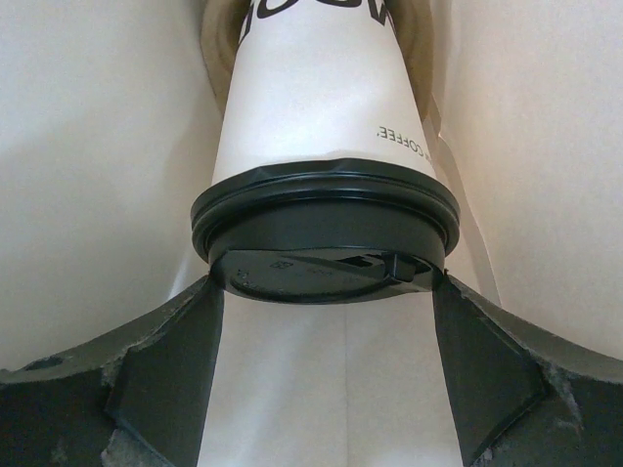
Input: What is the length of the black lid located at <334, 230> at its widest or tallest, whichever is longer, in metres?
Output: 0.085
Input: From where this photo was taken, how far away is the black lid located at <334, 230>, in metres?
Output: 0.117
